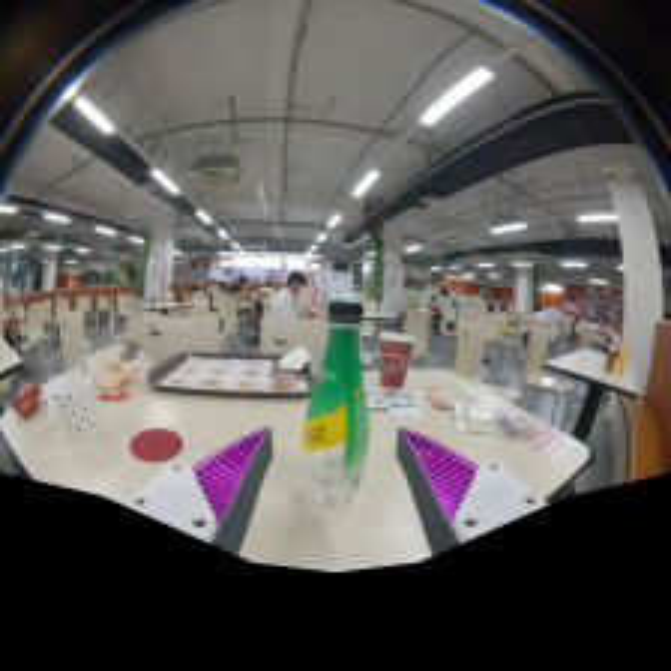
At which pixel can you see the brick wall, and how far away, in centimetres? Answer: no brick wall visible
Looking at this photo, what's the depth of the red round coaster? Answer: 28.3cm
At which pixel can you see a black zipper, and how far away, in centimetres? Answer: no black zipper visible
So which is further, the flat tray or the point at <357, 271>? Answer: the point at <357, 271>
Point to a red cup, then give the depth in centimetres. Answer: <393, 363>, 61.1cm
